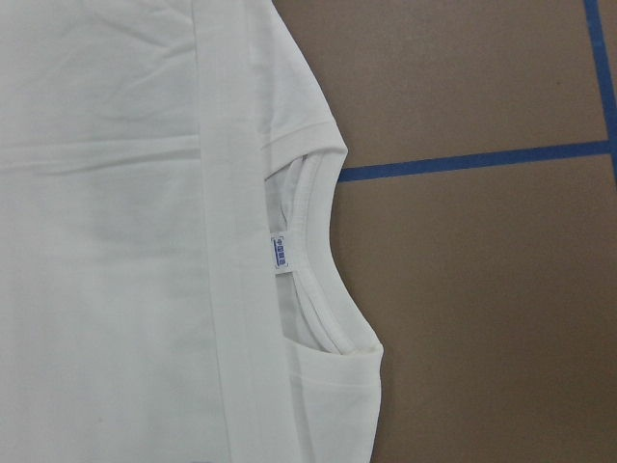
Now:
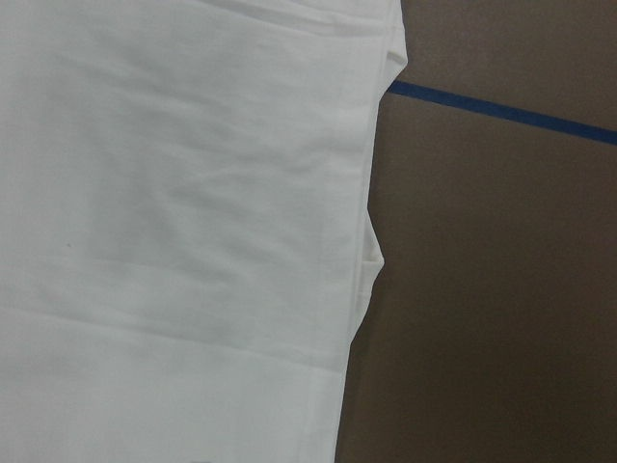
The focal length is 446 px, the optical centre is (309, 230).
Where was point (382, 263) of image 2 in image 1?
[380, 352]
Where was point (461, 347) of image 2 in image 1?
[483, 407]
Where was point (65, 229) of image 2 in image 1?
[91, 408]
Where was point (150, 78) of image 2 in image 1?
[121, 246]
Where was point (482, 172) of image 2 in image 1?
[451, 229]
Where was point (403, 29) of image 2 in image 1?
[333, 118]
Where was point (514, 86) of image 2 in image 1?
[457, 134]
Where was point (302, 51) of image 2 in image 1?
[247, 173]
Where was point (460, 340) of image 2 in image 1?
[479, 399]
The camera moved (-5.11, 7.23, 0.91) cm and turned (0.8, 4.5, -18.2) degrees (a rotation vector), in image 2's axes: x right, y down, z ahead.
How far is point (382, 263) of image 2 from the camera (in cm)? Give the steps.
Match in image 1: (380, 352)
Lens distortion: small
With the camera's turn undone = (380, 352) rotated by (-0.8, -4.5, 18.2) degrees = (303, 368)
Disparity in y = 368 - 263 = 105 px
Pixels from centre = 368 - 230 = 138 px
Depth = (focal length * move down - pixels from centre * move ahead) / disparity = (446 * 7.23 - 138 * 0.91) / 105 = (3224.58 - 125.58) / 105 = 3099 / 105 = 29.5 cm
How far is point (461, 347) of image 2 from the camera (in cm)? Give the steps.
Match in image 1: (483, 407)
Lens distortion: small
With the camera's turn undone = (483, 407) rotated by (-0.8, -4.5, 18.2) degrees = (382, 450)
Disparity in y = 450 - 347 = 103 px
Pixels from centre = 450 - 230 = 220 px
Depth = (focal length * move down - pixels from centre * move ahead) / disparity = (446 * 7.23 - 220 * 0.91) / 103 = (3224.58 - 200.2) / 103 = 3024.38 / 103 = 29.4 cm
